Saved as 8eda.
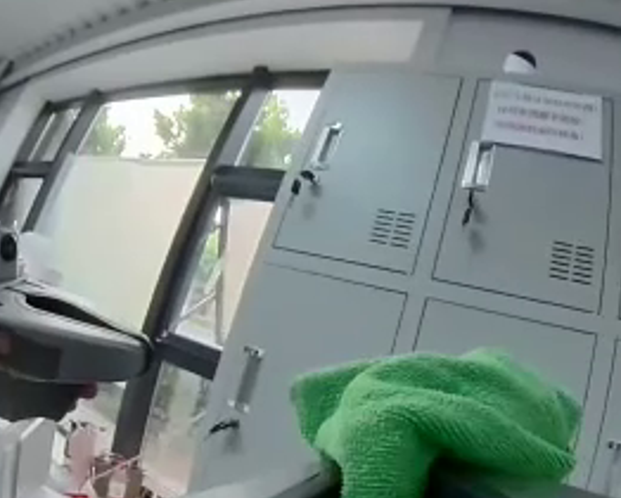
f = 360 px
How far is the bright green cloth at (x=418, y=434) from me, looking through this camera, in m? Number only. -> 0.08
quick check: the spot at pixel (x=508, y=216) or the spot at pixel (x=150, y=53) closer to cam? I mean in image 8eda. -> spot at pixel (x=508, y=216)
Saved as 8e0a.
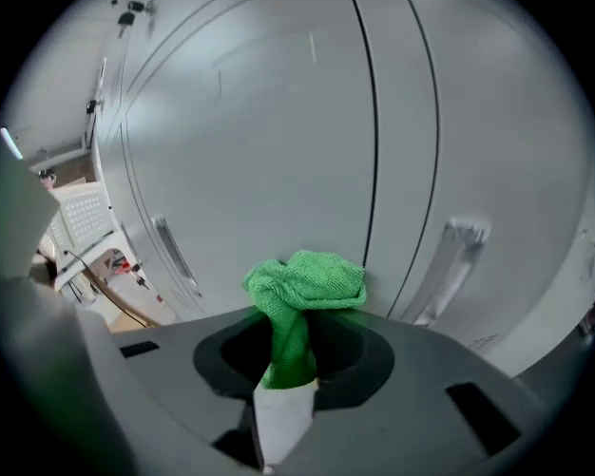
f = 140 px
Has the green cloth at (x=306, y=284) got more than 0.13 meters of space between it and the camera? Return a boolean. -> false
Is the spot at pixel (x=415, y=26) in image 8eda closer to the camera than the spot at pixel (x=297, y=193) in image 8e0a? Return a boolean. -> false
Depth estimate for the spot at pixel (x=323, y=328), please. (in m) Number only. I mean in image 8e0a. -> 0.08
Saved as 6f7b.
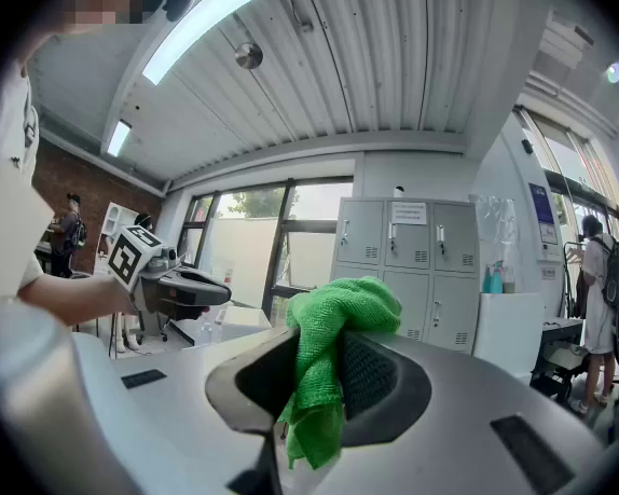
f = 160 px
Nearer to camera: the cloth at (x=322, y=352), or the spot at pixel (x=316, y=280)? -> cloth at (x=322, y=352)
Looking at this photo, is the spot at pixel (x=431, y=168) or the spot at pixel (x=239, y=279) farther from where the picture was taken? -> spot at pixel (x=239, y=279)
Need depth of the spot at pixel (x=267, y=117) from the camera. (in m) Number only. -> 1.57
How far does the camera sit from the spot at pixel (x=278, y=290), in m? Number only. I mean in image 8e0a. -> 0.09
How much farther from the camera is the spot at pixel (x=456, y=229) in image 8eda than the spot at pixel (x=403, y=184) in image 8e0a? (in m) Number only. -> 0.48
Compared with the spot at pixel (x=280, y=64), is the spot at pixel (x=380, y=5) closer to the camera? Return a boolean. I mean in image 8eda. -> true
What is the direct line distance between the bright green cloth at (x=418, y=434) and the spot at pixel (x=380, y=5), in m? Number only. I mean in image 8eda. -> 1.83
